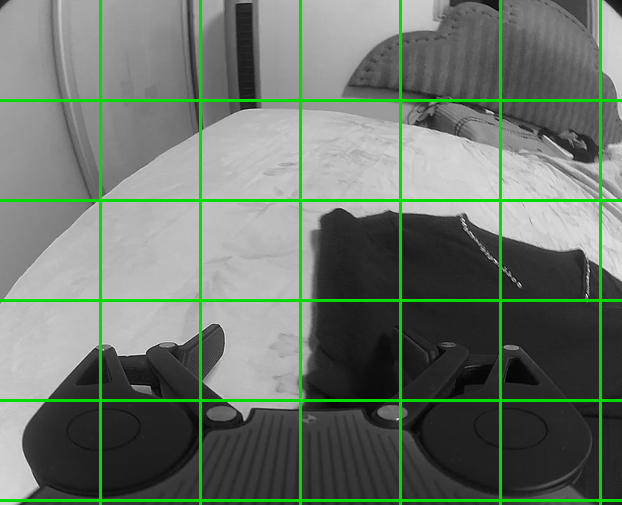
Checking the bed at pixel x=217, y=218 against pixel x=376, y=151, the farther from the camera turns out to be pixel x=376, y=151.
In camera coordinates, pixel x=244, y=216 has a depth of 28 cm.
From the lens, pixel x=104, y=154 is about 69 cm away.
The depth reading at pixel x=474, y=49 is 91 cm.
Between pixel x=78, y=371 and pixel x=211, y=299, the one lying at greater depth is pixel x=211, y=299.
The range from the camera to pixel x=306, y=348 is 18 cm.
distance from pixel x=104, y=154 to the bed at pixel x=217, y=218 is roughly 72 cm
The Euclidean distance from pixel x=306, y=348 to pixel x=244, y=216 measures 15 cm.
